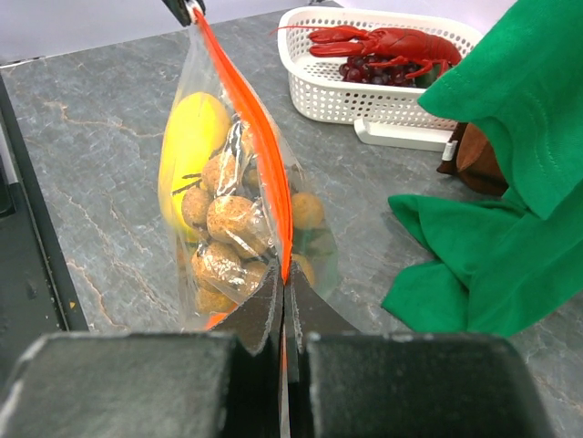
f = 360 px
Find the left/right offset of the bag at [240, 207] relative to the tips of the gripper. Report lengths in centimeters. I'd say 2.1cm left.
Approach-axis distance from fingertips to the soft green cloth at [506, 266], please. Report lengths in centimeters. 8.8cm ahead.
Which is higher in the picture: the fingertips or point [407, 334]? In the picture, the fingertips appear higher than point [407, 334].
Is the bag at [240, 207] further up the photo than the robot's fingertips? Yes.
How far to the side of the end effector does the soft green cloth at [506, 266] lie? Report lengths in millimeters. 193mm right to line up with the soft green cloth at [506, 266].
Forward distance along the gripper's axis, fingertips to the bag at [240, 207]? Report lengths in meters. That'd be 0.031m.
